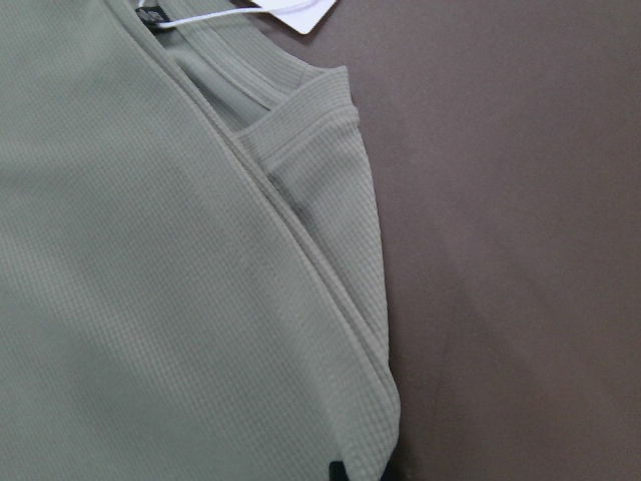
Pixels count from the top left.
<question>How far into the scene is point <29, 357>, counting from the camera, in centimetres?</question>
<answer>The depth of point <29, 357> is 19.3 centimetres.</answer>
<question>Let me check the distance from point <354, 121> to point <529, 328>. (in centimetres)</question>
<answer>The straight-line distance between point <354, 121> and point <529, 328> is 10.4 centimetres.</answer>
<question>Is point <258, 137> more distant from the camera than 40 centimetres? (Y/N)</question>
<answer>N</answer>
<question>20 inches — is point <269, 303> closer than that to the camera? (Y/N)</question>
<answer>Y</answer>
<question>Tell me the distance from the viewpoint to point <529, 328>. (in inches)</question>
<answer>From where the picture was taken, point <529, 328> is about 6.7 inches away.</answer>
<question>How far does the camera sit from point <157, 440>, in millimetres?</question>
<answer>From where the picture was taken, point <157, 440> is about 178 millimetres away.</answer>
